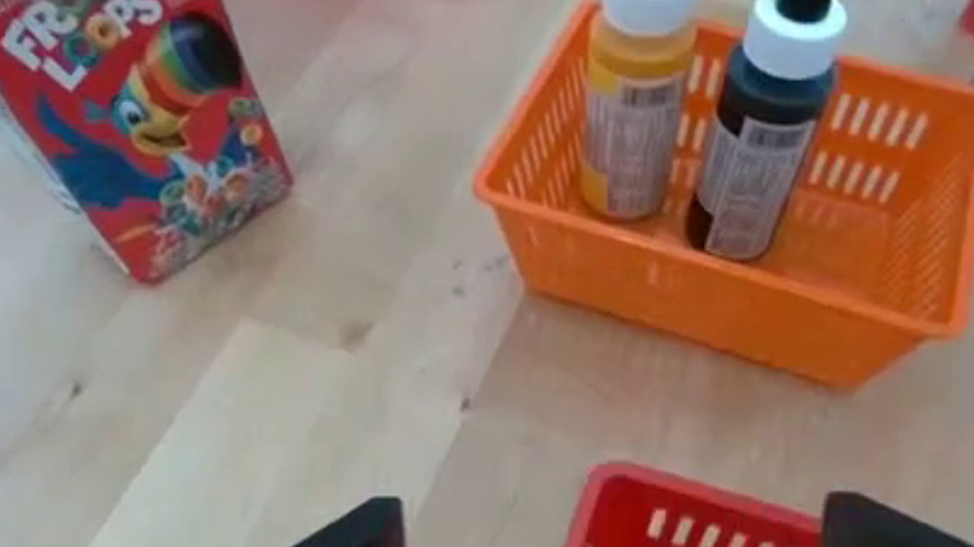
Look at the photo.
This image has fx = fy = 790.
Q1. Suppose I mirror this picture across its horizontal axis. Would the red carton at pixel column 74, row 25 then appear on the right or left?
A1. left

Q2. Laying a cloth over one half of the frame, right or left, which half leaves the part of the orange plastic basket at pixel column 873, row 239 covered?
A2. right

